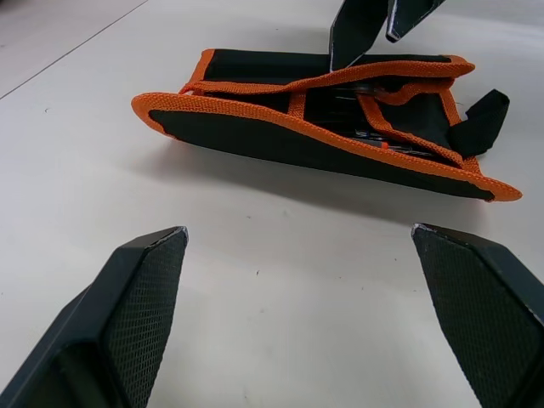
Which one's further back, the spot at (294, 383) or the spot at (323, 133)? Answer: the spot at (323, 133)
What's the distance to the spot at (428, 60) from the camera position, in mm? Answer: 185 mm
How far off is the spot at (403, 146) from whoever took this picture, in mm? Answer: 175 mm
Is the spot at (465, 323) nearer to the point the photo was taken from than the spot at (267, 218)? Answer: yes
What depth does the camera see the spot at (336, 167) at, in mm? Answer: 161 mm
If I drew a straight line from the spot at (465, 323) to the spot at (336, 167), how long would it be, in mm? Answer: 98 mm
